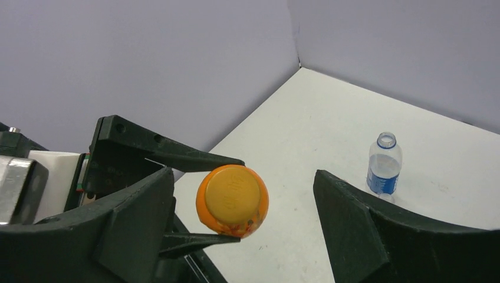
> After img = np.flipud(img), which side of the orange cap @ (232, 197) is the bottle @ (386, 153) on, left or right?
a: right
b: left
a
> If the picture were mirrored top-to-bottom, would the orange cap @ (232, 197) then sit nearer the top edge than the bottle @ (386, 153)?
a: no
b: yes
b
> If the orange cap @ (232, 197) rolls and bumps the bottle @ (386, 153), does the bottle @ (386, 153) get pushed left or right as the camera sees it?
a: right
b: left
a
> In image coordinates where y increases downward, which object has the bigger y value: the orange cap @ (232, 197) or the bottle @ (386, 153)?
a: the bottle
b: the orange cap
b
